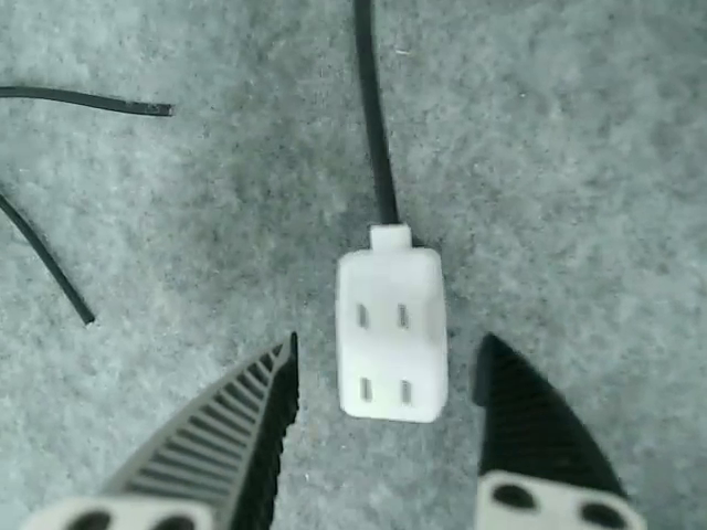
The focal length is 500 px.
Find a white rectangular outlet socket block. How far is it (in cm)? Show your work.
Location: (391, 314)
Edge pixels: (388, 226), (394, 420)
Size in pixels = sqrt((394 - 388)^2 + (420 - 226)^2) = 194 px
True size: about 5.6 cm
Distance = focal length * true size / size in pixels = 500 * 5.6 / 194 = 14.4 cm
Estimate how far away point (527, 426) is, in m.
0.09
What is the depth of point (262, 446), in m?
0.09
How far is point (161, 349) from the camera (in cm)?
18.8
